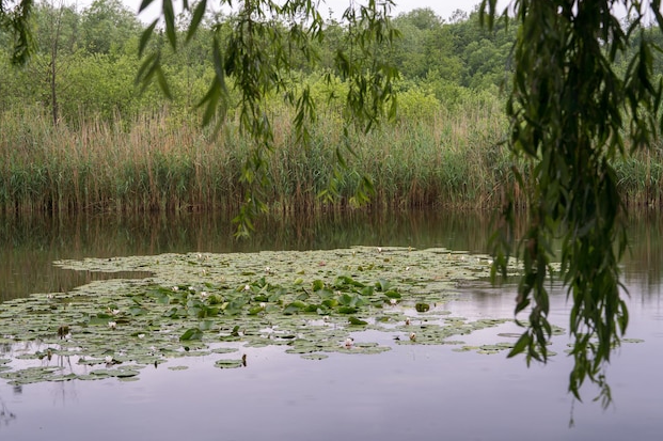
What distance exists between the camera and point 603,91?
99.4 inches

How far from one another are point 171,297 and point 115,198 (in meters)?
9.36

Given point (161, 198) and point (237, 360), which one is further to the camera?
point (161, 198)

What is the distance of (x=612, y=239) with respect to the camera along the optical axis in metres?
2.59

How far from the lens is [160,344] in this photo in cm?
543

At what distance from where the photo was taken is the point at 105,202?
16232 millimetres

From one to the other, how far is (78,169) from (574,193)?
14.2 metres

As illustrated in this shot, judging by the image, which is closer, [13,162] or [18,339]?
[18,339]

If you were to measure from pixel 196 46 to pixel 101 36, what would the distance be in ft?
28.2

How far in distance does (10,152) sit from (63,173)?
96 cm

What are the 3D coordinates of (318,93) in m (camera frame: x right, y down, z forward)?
(-0.50, -4.95, 38.59)

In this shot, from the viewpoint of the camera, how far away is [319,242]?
37.8ft

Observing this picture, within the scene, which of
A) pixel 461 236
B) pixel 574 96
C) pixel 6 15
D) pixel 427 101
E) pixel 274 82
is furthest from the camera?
pixel 427 101

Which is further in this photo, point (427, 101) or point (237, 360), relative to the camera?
point (427, 101)

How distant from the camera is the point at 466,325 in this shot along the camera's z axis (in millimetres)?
6048

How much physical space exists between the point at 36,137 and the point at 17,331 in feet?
36.0

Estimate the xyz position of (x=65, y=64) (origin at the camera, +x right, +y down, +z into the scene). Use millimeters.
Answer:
(-8265, -4846, 30772)

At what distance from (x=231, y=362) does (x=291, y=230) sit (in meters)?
8.26

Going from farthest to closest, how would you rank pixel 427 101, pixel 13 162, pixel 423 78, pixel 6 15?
pixel 423 78 → pixel 427 101 → pixel 13 162 → pixel 6 15

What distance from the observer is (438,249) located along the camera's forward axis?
10.6 m

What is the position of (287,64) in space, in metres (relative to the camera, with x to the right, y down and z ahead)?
(-0.22, -0.78, 4.97)

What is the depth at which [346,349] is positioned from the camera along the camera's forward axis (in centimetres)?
535

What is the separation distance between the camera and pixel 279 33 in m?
4.80
